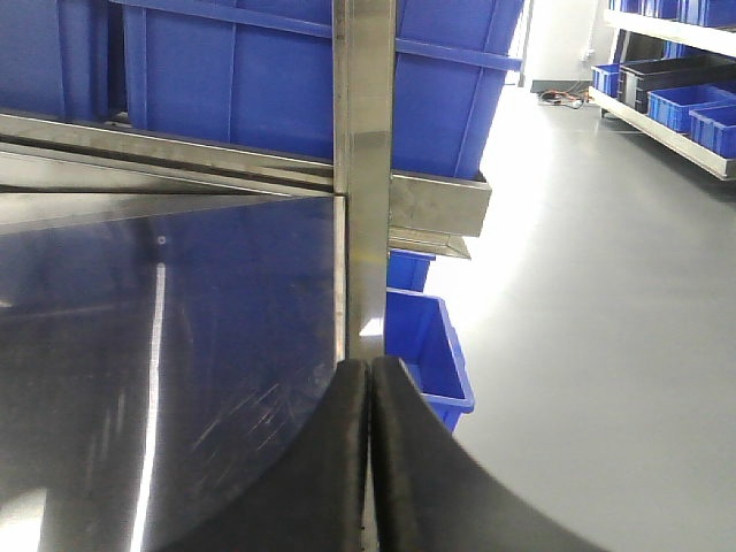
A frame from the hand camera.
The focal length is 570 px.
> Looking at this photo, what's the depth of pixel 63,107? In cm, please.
69.8 cm
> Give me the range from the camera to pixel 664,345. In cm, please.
174.3 cm
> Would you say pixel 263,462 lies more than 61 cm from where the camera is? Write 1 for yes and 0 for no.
0
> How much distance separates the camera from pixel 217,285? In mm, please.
463 mm
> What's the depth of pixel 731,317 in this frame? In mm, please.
1887 mm
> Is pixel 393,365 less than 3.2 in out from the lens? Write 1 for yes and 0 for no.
0
